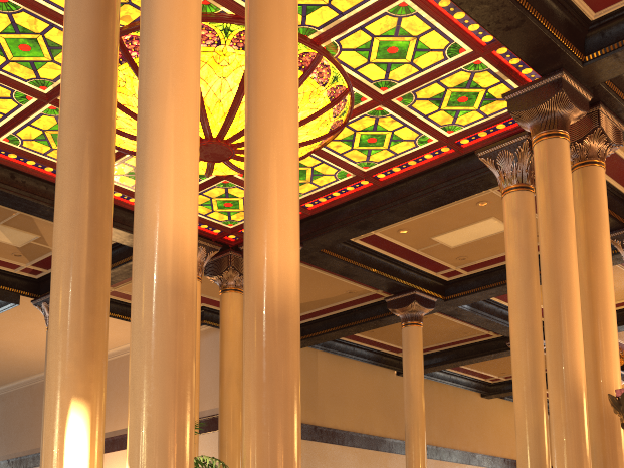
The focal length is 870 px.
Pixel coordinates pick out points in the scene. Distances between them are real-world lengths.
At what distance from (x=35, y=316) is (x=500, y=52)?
11.3 metres

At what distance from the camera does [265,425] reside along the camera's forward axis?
495cm

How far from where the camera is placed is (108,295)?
5.37m

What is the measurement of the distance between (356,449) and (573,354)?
11.3 metres

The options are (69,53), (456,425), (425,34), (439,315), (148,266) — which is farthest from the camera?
(456,425)

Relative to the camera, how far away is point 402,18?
8640 millimetres

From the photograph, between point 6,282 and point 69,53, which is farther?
point 6,282

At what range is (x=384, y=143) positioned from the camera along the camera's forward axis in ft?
35.4

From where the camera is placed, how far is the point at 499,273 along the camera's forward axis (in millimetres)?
14779

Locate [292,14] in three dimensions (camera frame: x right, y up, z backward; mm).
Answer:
(-145, 1383, -6066)

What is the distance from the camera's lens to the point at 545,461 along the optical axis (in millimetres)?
8874

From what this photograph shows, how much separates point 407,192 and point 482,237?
8.01 feet

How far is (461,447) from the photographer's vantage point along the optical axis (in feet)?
71.7

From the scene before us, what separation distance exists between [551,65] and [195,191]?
504cm

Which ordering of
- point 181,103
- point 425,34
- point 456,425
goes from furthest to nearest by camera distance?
point 456,425, point 425,34, point 181,103

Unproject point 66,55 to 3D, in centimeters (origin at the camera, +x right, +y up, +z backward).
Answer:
(-156, 109, -585)

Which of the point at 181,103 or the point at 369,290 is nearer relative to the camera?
the point at 181,103

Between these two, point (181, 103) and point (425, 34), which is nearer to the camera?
point (181, 103)

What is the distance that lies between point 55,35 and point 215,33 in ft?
5.06

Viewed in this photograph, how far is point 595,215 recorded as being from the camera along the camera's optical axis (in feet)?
30.5

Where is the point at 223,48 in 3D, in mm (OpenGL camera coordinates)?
(-843, 1664, -8589)

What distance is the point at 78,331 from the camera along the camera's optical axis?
512 cm

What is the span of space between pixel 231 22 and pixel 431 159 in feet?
12.0
